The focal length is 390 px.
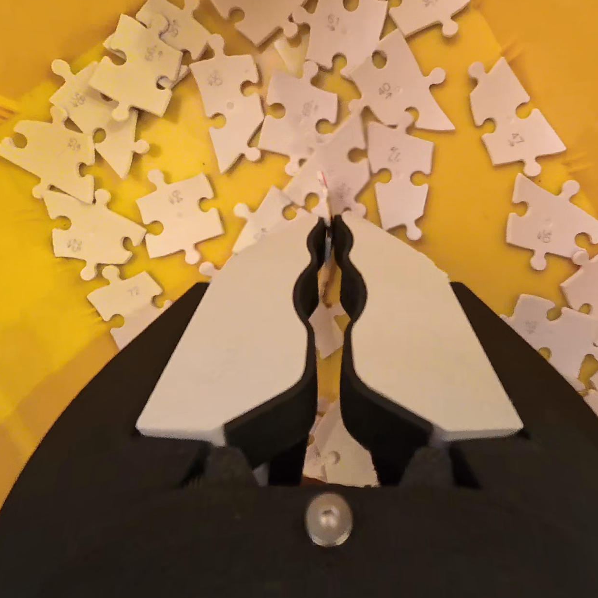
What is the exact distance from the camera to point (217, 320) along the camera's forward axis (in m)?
0.086

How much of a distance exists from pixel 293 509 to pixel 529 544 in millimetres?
29

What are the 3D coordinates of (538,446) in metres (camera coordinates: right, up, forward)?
(0.038, -0.022, 0.061)

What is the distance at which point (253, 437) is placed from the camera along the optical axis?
7.1 centimetres

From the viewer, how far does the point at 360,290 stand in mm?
94

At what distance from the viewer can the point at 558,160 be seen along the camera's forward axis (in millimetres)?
131

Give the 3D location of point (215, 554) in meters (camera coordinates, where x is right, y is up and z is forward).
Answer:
(-0.009, -0.029, 0.052)

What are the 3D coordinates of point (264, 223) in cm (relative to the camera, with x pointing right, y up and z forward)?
(-1.2, 3.0, 14.6)

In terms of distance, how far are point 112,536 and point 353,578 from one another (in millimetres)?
29

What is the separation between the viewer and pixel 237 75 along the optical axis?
13.4 centimetres

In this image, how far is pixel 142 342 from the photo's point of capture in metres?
0.083

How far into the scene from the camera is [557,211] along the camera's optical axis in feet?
0.436

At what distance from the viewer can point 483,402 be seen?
68 mm

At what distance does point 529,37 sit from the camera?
0.110 m
